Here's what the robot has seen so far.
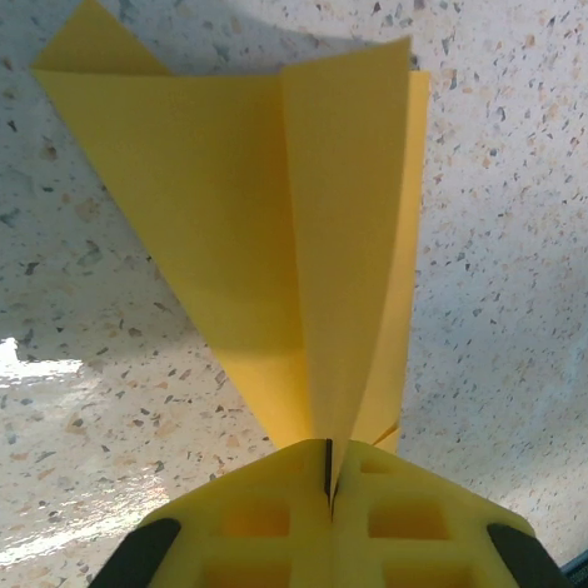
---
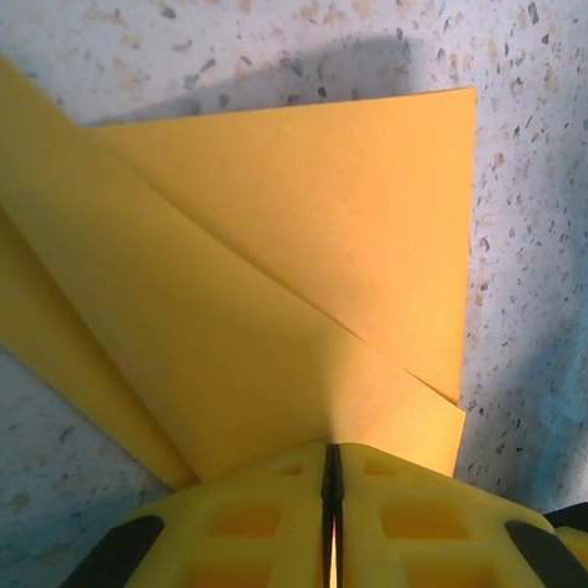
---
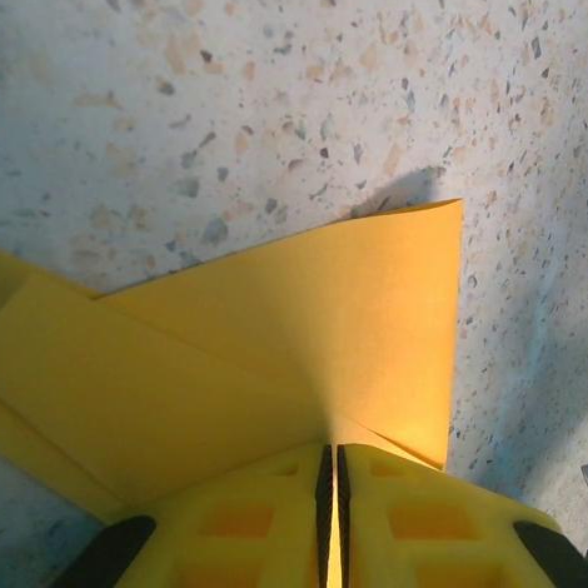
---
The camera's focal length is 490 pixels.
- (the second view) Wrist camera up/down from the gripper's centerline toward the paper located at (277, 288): Up
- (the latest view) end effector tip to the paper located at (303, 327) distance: 3 cm
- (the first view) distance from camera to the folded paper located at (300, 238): 11 cm
